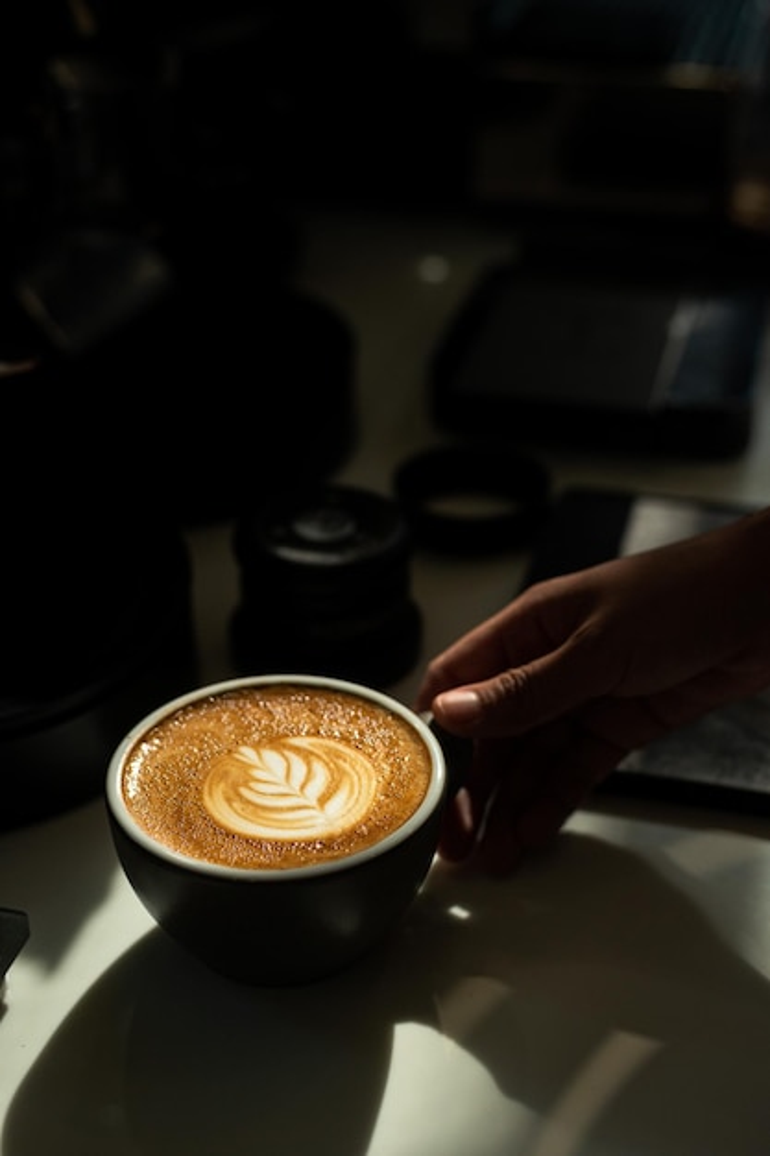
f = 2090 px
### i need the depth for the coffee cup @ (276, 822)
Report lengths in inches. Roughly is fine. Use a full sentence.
From the viewpoint of this photo, the coffee cup @ (276, 822) is 26 in away.

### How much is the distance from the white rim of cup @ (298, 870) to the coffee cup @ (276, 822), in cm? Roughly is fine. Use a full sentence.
Taking depth into account, the white rim of cup @ (298, 870) and the coffee cup @ (276, 822) are 3 cm apart.

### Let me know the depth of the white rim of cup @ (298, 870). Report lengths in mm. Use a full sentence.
The camera is separated from the white rim of cup @ (298, 870) by 616 mm.

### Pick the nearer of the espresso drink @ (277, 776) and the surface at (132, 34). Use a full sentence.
Comparing the espresso drink @ (277, 776) and the surface at (132, 34), the smaller distance from the camera belongs to the espresso drink @ (277, 776).

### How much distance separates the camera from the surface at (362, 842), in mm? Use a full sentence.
From the lens, the surface at (362, 842) is about 638 mm away.

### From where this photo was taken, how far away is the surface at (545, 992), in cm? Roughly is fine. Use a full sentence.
The distance from the camera to the surface at (545, 992) is 67 cm.

